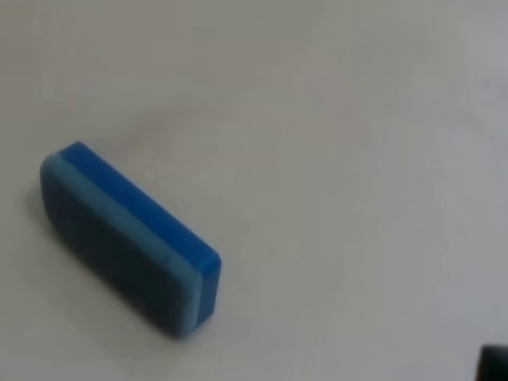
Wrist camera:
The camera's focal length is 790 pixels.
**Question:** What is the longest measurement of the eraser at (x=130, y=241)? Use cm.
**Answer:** 11 centimetres

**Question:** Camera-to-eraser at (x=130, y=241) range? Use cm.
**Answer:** 38 centimetres

